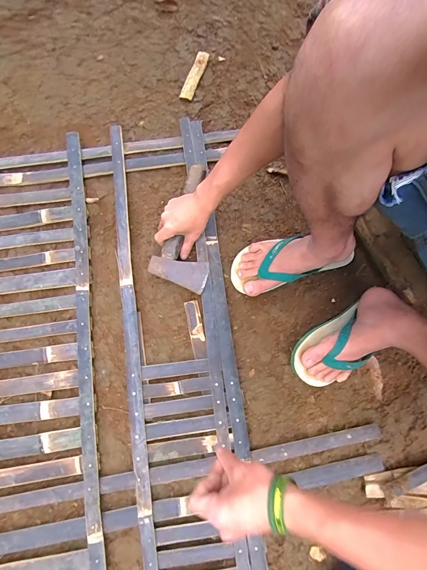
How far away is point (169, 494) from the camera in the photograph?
560 mm

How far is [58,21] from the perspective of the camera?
2.503ft

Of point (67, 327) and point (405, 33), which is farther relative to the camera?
point (67, 327)

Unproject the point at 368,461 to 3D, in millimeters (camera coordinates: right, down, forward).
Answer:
(296, 337, 571)

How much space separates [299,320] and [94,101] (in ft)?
2.323

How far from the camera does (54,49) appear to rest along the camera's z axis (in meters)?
0.760

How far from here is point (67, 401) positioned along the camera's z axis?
0.578m

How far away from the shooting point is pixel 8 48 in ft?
2.461

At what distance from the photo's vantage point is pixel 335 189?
0.304 m

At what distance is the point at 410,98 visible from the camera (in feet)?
0.637

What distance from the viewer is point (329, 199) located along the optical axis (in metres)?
0.334

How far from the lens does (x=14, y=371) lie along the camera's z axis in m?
0.601

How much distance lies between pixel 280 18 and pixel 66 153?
653 millimetres

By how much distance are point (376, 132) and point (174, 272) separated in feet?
1.485

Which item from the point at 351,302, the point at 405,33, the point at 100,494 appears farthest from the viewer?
the point at 351,302

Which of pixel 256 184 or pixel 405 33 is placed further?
pixel 256 184

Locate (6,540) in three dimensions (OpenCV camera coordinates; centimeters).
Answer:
(-36.5, 45.0, 52.8)

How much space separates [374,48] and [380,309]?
0.475 meters

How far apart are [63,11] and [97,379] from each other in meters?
0.912

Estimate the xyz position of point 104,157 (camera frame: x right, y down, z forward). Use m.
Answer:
(-0.253, -0.295, 0.697)

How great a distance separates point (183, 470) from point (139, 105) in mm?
815

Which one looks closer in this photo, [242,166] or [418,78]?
[418,78]

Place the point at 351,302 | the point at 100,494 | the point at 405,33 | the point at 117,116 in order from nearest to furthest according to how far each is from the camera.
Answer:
the point at 405,33 < the point at 100,494 < the point at 351,302 < the point at 117,116
